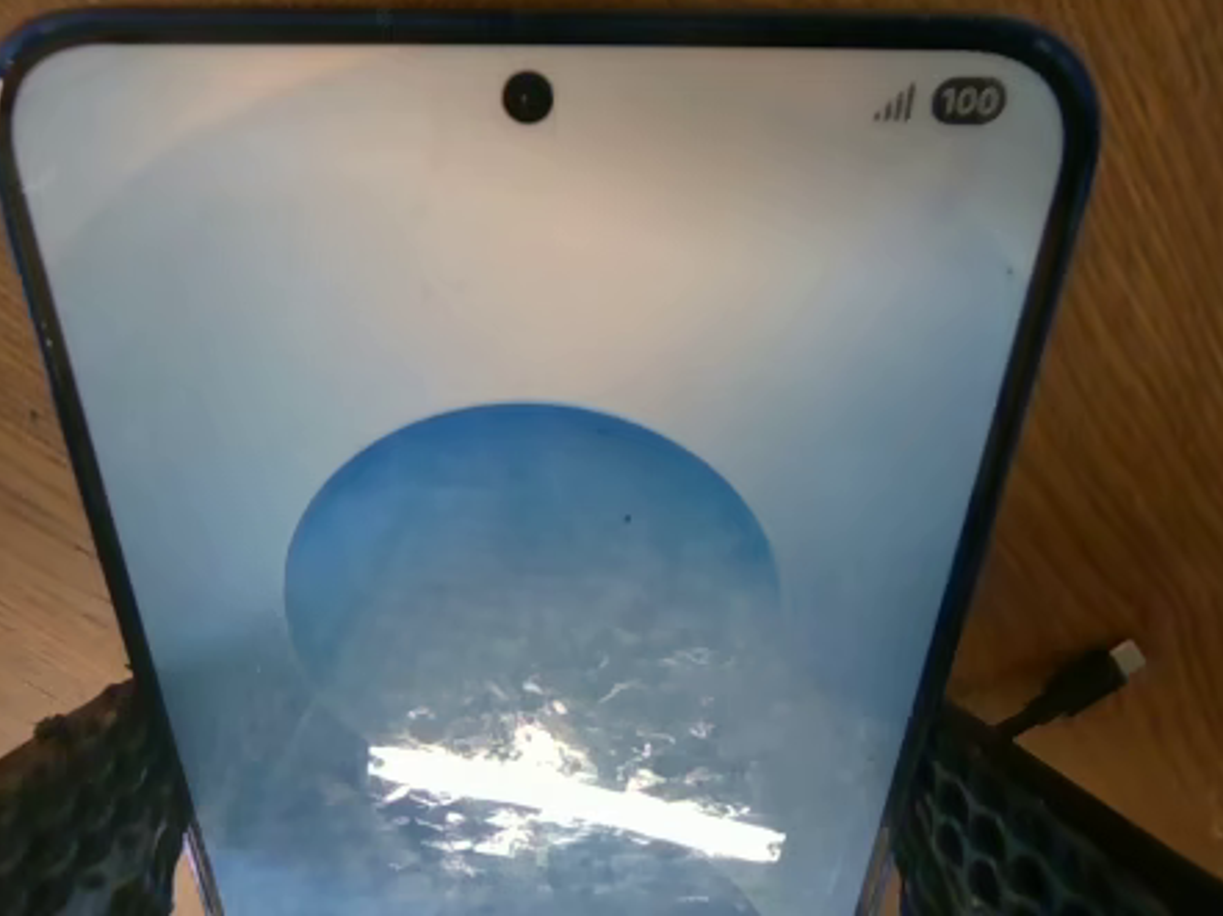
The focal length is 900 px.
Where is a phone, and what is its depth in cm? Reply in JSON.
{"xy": [543, 297], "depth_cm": 6.5}
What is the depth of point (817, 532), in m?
0.075
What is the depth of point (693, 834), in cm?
9.2
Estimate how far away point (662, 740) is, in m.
0.086
